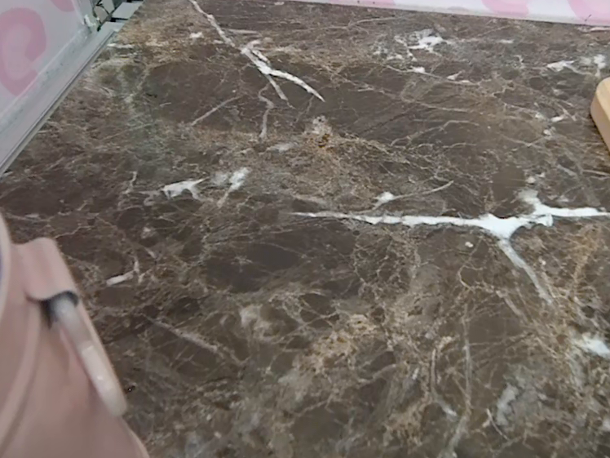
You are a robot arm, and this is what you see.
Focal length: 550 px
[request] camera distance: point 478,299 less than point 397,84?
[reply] yes
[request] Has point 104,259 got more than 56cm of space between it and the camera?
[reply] no
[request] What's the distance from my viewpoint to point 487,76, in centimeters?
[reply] 33.7cm
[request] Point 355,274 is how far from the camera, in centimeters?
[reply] 24.6cm
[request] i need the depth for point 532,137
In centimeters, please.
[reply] 29.6cm
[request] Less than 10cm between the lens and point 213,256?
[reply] no
